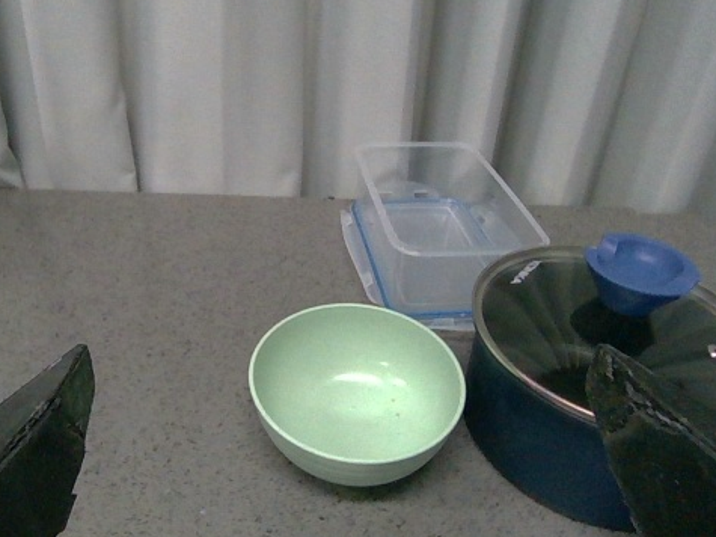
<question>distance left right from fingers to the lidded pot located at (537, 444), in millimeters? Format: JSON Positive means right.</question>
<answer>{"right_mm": 144}</answer>
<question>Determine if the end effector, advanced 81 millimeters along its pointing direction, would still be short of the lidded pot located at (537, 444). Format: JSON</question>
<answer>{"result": true}</answer>
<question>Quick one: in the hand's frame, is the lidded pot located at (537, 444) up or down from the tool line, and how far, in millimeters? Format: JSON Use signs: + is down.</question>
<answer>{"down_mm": 220}</answer>
